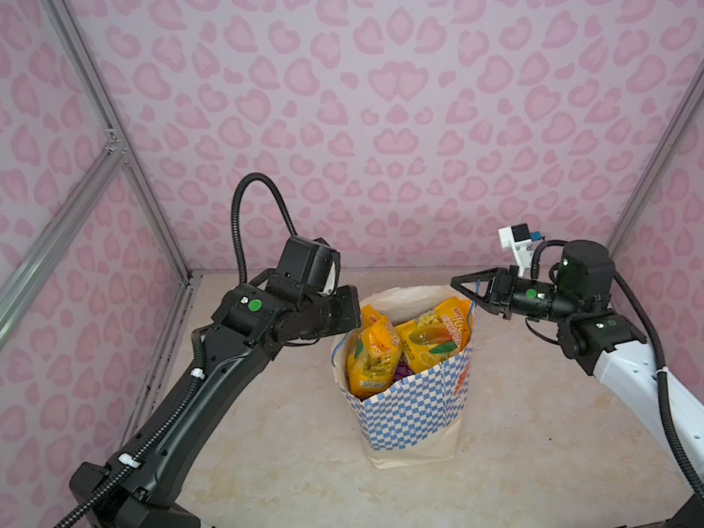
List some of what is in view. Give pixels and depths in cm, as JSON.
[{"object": "aluminium frame strut diagonal", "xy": [54, 226], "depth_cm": 75.0}]
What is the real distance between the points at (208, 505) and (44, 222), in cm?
59.0
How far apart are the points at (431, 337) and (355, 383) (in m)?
0.171
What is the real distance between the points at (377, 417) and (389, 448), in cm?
10.8
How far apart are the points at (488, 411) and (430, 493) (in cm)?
22.6
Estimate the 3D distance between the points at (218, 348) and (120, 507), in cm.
16.6
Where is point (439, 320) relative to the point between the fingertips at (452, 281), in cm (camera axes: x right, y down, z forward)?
0.1, 6.7, 14.1
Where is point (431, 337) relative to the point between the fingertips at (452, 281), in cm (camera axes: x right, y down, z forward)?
-1.8, 10.0, 12.2
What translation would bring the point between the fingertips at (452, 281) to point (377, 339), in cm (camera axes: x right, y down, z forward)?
-12.3, 9.8, 3.2
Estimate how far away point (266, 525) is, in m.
0.815
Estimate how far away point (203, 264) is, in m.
1.244
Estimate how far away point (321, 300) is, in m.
0.605
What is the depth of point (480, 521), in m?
0.820
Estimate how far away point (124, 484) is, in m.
0.404
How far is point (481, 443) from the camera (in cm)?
92.3
